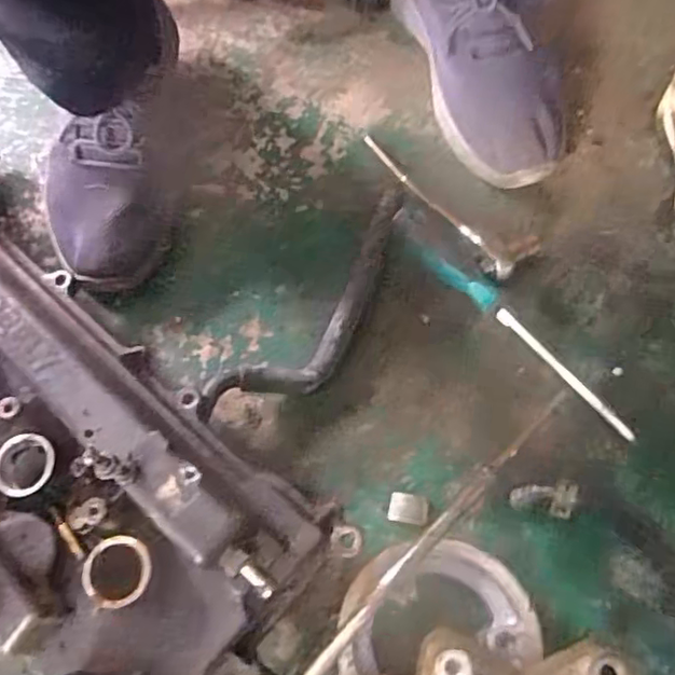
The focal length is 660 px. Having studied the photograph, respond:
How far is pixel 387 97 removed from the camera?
22.59 inches

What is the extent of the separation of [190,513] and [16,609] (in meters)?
0.107

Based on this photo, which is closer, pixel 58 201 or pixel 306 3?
pixel 58 201

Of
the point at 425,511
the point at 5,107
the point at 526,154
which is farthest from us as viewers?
the point at 5,107

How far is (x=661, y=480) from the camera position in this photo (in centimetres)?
46.2

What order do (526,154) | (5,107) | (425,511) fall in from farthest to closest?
1. (5,107)
2. (526,154)
3. (425,511)

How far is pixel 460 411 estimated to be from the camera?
47.3cm

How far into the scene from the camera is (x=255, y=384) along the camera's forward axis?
18.05 inches

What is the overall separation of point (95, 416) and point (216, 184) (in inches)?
10.03

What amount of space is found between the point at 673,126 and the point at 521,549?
33.8cm

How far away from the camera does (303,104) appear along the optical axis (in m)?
0.568

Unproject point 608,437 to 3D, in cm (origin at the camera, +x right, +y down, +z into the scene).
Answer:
(18.8, 6.9, 46.5)

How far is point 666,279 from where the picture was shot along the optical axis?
0.504 m

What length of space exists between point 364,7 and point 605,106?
222 millimetres

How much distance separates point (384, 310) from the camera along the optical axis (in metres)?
0.492

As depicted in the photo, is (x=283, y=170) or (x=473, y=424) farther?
(x=283, y=170)

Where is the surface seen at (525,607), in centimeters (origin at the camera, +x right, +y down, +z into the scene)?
(11.4, 16.3, 40.5)

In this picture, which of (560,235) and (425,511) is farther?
(560,235)

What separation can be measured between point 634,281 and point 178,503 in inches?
14.63

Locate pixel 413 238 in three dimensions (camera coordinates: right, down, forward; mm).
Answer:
(58, -76, 501)

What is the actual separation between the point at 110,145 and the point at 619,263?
0.394m

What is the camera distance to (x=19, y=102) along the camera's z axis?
56.8 cm

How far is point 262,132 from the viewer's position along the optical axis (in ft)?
1.848
